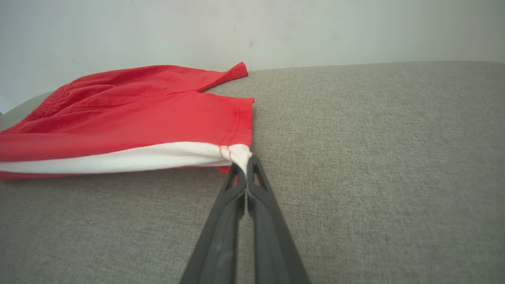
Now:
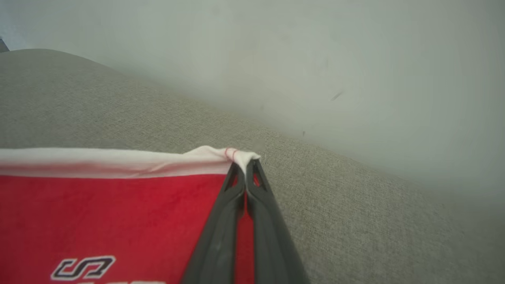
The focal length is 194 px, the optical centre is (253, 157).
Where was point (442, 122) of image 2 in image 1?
[312, 44]
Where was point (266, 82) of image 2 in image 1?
[209, 63]
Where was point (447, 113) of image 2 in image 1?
[311, 38]
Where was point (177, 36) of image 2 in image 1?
[142, 56]
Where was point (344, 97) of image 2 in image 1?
[256, 53]
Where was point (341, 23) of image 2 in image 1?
[233, 11]
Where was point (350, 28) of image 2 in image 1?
[238, 12]
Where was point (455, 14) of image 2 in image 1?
out of view
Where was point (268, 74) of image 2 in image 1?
[208, 58]
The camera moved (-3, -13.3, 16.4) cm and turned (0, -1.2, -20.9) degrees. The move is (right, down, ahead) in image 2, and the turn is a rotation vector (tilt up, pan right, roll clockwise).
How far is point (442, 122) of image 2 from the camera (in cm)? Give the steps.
In image 1: (312, 44)
Lens distortion: too large to triangulate
Depth ≈ 23.6 cm
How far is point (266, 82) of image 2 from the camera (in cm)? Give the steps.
In image 1: (209, 63)
Lens distortion: small
Corrected for the turn = (209, 63) rotated by (0, 1.2, 20.9) degrees = (249, 54)
Parallax in y = 54 − 82 = -28 px
Pixels from centre = 54 − 157 = -103 px
Depth = (focal length × move down − pixels from centre × move ahead) / parallax = (194 × (-13.3) − (-103) × 16.4) / (-28) = (-2580.2 − (-1689.2)) / (-28) = -891 / (-28) = 31.8 cm
